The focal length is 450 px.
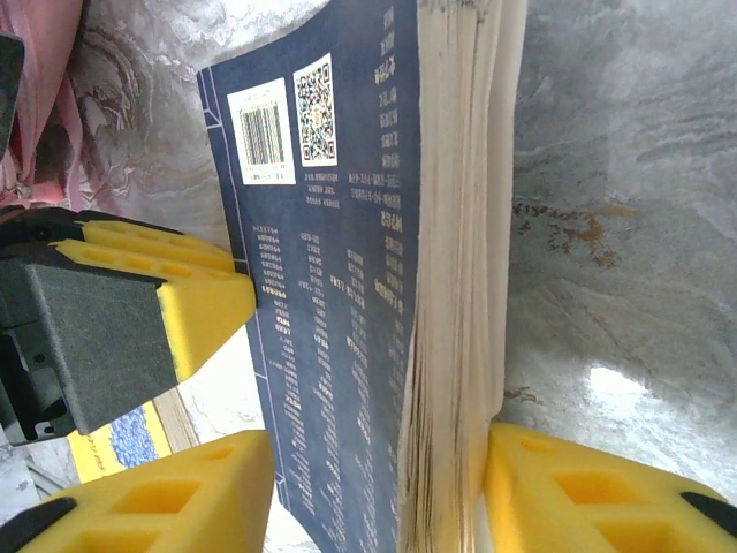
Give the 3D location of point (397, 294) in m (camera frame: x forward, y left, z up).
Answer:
(0.099, -0.006, -0.004)

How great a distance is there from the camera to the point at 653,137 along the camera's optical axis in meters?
0.088

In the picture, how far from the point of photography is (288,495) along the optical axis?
0.644 feet

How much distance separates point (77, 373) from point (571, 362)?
14.0cm

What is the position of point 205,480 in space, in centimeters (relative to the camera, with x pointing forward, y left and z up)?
(6.9, 2.5, -3.2)

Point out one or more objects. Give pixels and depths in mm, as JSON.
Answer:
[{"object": "blue cover", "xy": [334, 288], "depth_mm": 129}]

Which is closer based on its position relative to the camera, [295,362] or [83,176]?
[295,362]

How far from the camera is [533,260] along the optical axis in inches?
4.34

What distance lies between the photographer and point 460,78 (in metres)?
0.073

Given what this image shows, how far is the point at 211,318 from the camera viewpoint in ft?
0.494

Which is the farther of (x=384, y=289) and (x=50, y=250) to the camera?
(x=50, y=250)

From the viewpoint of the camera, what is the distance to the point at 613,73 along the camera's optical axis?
0.293 feet

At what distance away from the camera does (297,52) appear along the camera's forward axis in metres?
0.119

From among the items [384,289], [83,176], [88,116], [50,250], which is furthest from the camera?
[83,176]

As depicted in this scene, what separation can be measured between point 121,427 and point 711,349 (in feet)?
1.070

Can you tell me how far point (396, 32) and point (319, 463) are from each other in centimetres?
14.2

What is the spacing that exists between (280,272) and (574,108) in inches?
3.94

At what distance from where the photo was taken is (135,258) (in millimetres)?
148
